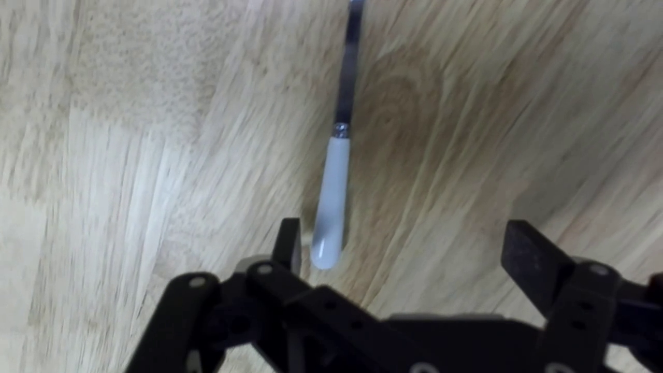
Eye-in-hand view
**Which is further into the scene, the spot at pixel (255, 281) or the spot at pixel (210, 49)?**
spot at pixel (210, 49)

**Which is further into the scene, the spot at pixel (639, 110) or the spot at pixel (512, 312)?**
spot at pixel (512, 312)

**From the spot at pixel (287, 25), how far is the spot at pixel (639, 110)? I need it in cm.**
13.9

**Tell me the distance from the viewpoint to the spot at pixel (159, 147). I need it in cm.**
15.9

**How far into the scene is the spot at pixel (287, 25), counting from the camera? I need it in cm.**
13.9

